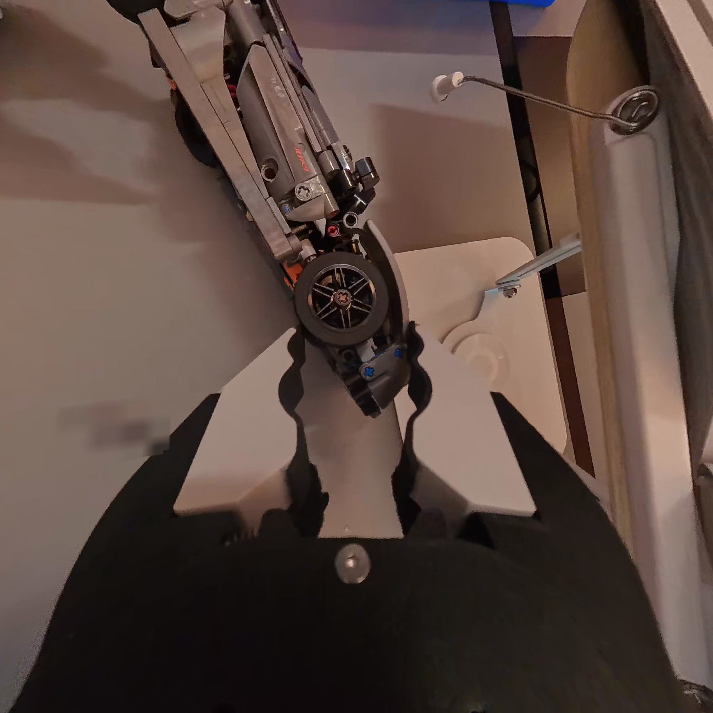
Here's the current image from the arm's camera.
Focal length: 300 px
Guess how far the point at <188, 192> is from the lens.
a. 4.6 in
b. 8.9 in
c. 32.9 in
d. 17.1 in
b. 8.9 in
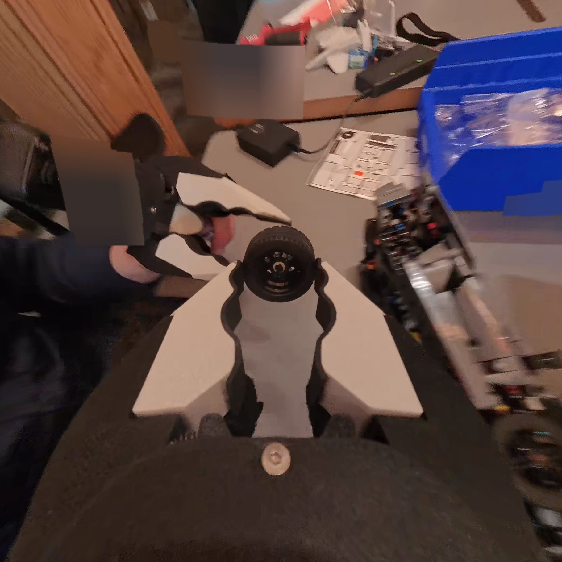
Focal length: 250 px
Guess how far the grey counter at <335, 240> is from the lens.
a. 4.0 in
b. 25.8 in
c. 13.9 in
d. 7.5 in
c. 13.9 in
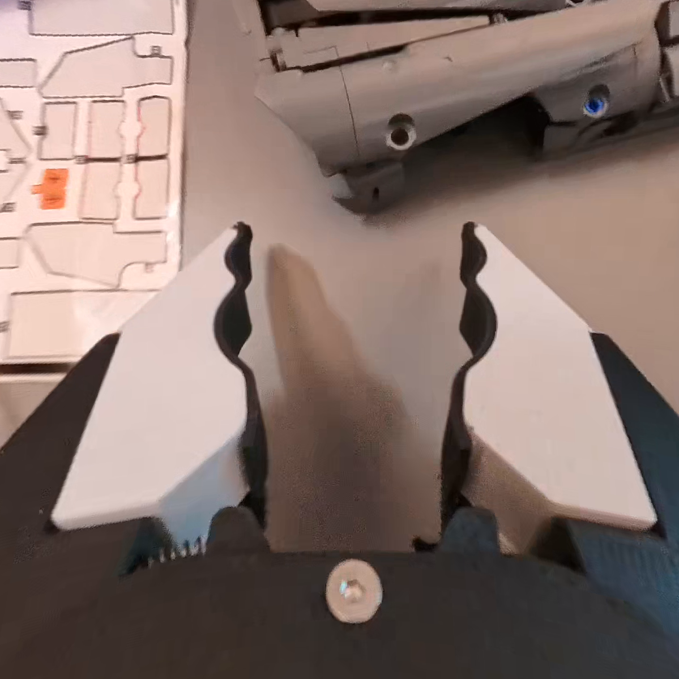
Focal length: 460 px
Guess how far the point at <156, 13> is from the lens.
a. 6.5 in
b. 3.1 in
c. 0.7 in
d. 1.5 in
a. 6.5 in
